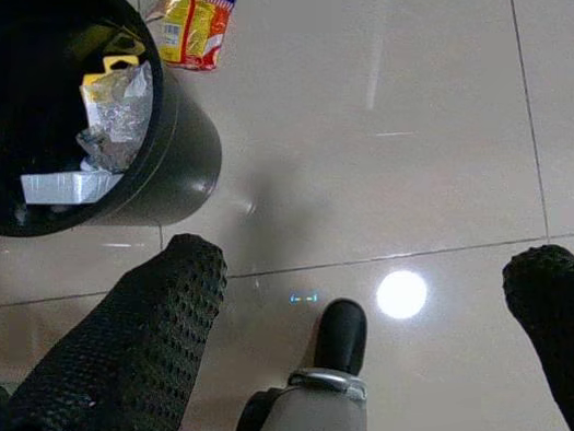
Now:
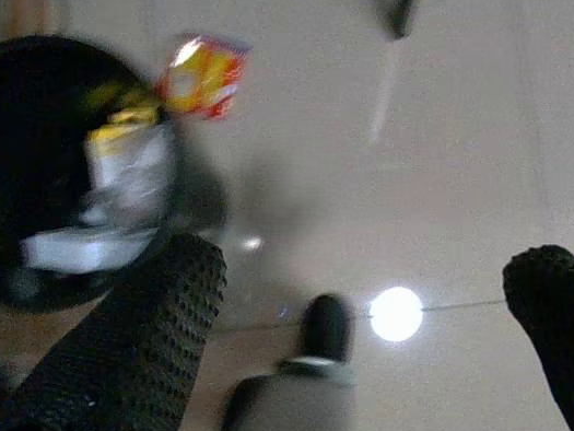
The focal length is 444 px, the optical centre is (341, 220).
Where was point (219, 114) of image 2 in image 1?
[208, 65]
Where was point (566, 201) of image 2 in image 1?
[556, 144]
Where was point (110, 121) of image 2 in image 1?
[102, 65]
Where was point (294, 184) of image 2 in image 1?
[285, 132]
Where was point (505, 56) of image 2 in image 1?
[494, 1]
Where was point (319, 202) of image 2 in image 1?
[311, 150]
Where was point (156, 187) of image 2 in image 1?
[146, 120]
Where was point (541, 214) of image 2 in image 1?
[531, 158]
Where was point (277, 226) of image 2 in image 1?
[269, 175]
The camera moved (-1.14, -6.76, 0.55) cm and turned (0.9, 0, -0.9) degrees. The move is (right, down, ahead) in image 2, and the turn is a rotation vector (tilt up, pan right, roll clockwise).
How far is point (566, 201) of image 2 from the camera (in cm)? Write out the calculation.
Same point in image 1: (556, 144)
Lens distortion: small
Without the rotation = (556, 144) rotated by (-0.9, 0, 0.9) degrees = (557, 155)
Shift in y = 155 - 201 = -46 px
Pixels from centre = 155 - 220 = -65 px
Depth = (focal length × move down - pixels from centre × move ahead) / shift = (444 × (-6.76) - (-65) × 0.55) / (-46) = (-3001.44 - (-35.75)) / (-46) = -2965.69 / (-46) = 64.5 cm
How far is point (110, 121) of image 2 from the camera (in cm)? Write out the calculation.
Same point in image 1: (102, 65)
Lens distortion: small
Without the rotation = (102, 65) rotated by (-0.9, 0, 0.9) degrees = (106, 69)
Shift in y = 69 - 121 = -52 px
Pixels from centre = 69 - 220 = -151 px
Depth = (focal length × move down - pixels from centre × move ahead) / shift = (444 × (-6.76) - (-151) × 0.55) / (-52) = (-3001.44 - (-83.05)) / (-52) = -2918.39 / (-52) = 56.1 cm
